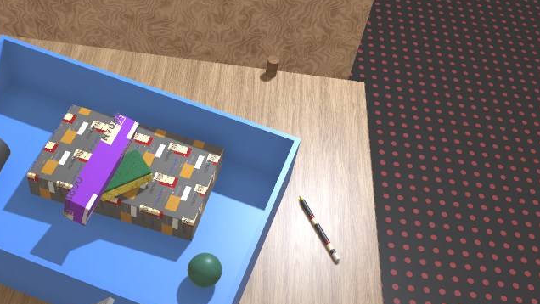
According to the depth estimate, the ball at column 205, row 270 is 40.7 inches from the camera.
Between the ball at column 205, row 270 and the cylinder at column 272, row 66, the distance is 21.0 inches.
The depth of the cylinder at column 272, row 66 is 55.1 inches.
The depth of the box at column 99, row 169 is 38.9 inches.
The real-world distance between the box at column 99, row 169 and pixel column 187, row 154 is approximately 8.6 inches.
